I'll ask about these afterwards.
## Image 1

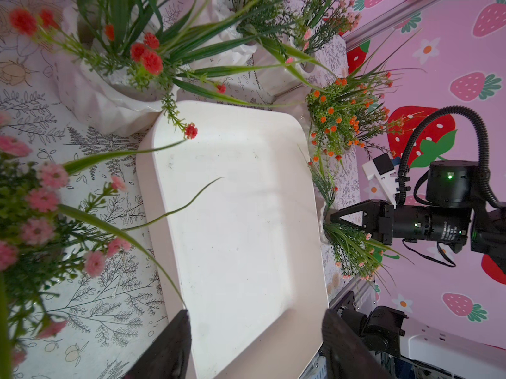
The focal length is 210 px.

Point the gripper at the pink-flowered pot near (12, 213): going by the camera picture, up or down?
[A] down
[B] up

B

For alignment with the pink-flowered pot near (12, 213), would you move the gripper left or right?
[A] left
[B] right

A

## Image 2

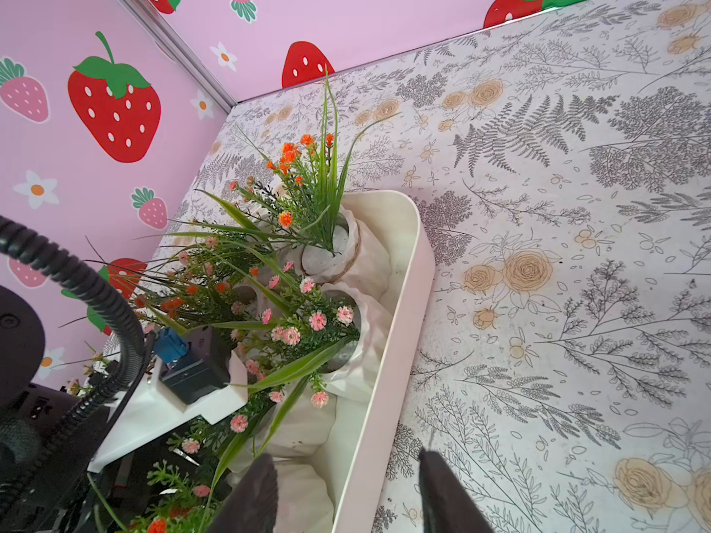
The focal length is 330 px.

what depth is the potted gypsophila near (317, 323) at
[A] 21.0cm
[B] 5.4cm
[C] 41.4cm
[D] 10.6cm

A

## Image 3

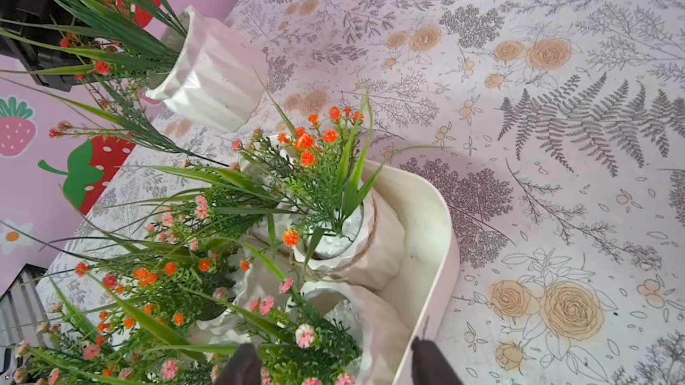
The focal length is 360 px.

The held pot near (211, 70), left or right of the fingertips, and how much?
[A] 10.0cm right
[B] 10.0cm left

B

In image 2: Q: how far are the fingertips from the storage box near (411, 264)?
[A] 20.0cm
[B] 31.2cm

A

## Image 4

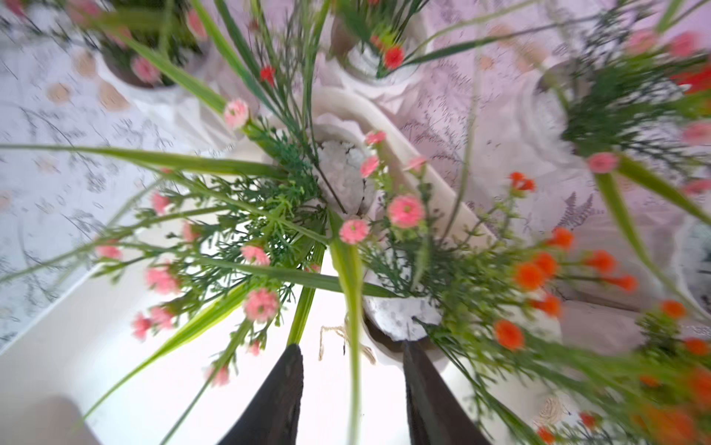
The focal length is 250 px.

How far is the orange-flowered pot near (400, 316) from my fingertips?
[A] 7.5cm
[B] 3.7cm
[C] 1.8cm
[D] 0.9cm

A

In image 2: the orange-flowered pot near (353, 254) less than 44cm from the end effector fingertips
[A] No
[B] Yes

B

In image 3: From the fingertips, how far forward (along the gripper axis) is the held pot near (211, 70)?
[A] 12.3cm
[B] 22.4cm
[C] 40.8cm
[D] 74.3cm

B

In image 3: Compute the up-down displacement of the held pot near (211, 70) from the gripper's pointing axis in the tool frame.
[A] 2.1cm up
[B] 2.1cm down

A

